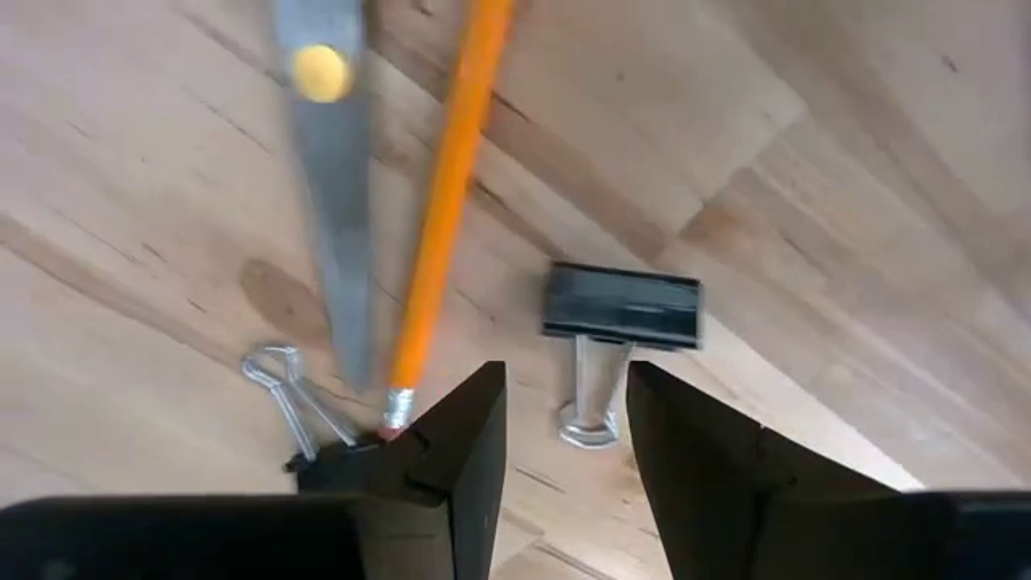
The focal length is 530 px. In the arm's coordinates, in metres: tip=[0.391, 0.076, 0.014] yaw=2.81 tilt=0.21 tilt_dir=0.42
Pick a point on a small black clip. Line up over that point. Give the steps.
Small black clip: pixel (621, 306)
Where the gripper would land: (580, 344)
Offset right in the picture ≈ 0.008 m
Offset up in the picture ≈ 0.010 m
Picture right, in the arm's axes = (cos(yaw), sin(yaw)) = (cos(2.81), sin(2.81)) = (-0.946, 0.326)
Picture up, in the arm's axes = (-sin(yaw), cos(yaw)) = (-0.326, -0.946)
Move = offset right · picture right + offset up · picture up = 0.008 · (-0.946, 0.326) + 0.010 · (-0.326, -0.946) = (-0.011, -0.007) m
Target = tip + move = (0.391, 0.076) + (-0.011, -0.007) = (0.380, 0.069) m
Distance to move = √((-0.011)² + (-0.007)²) = 0.013 m
Already lined up (within 0.02 m)? 0.013 < 0.02, so yes
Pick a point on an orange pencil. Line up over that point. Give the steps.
Orange pencil: pixel (451, 192)
Where the gripper would land: (580, 344)
Offset right in the picture ≈ -0.028 m
Offset up in the picture ≈ 0.035 m
Picture right, in the arm's axes = (cos(yaw), sin(yaw)) = (cos(2.81), sin(2.81)) = (-0.946, 0.326)
Picture up, in the arm's axes = (-sin(yaw), cos(yaw)) = (-0.326, -0.946)
Move = offset right · picture right + offset up · picture up = -0.028 · (-0.946, 0.326) + 0.035 · (-0.326, -0.946) = (0.015, -0.042) m
Target = tip + move = (0.391, 0.076) + (0.015, -0.042) = (0.406, 0.034) m
Distance to move = √(0.015² + (-0.042)²) = 0.045 m
Already lined up (within 0.02 m)? 0.045 ≥ 0.02, so no
